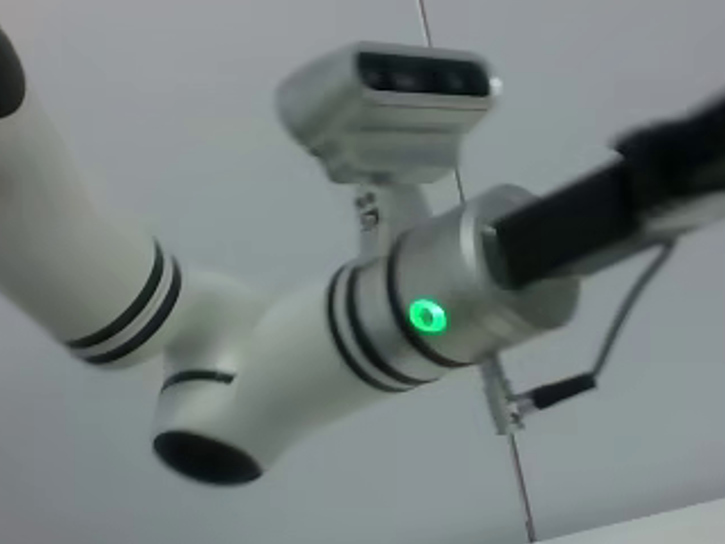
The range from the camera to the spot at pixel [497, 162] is 84.1 centimetres.
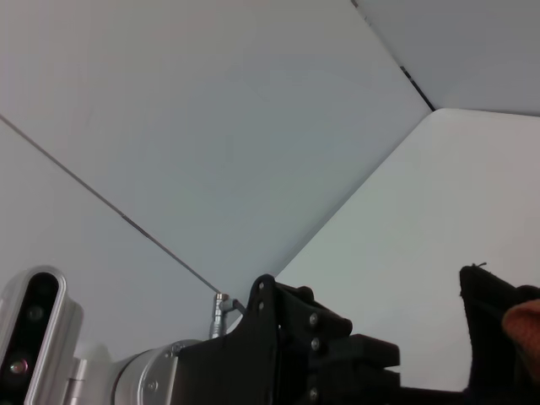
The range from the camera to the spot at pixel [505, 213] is 48.8 centimetres.
